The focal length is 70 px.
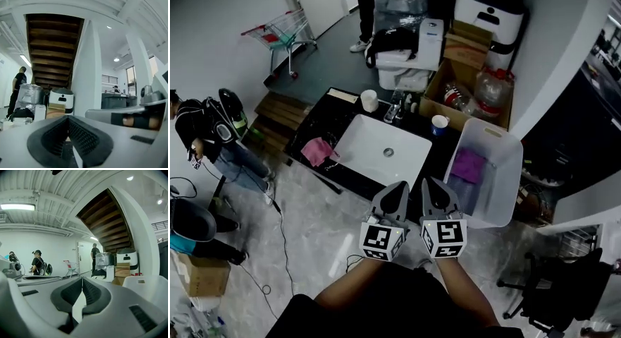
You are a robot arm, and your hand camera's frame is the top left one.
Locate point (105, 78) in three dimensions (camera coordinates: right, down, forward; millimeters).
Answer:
(1957, -482, 6528)

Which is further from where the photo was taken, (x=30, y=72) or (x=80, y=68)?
(x=30, y=72)

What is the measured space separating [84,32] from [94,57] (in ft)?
3.851

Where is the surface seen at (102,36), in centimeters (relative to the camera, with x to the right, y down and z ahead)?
(137.3, -314.9, 430.8)

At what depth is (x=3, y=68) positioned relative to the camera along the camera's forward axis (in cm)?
150.1

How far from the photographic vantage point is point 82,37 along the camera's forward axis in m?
1.711

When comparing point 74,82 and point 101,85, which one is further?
point 74,82

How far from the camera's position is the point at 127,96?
1127 millimetres

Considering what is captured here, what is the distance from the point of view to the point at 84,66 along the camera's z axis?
1352 millimetres

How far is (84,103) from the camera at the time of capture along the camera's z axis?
1.109 m

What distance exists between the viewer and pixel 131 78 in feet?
21.292

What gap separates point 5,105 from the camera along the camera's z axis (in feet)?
5.711

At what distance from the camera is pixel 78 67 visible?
185.7 cm

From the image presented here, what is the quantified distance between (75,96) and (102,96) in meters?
0.832

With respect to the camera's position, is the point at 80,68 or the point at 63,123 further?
the point at 80,68

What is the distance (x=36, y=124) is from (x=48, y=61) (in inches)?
81.46

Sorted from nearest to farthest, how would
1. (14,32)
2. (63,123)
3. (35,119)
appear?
(63,123) → (35,119) → (14,32)

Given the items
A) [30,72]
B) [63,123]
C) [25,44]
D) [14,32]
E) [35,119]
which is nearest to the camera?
[63,123]

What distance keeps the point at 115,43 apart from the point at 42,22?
5369mm

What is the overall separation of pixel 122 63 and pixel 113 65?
1009 millimetres

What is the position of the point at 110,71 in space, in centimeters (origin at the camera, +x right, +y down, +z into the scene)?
(276.1, -123.5, 715.7)

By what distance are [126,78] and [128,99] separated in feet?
21.624

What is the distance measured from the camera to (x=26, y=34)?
1056 millimetres
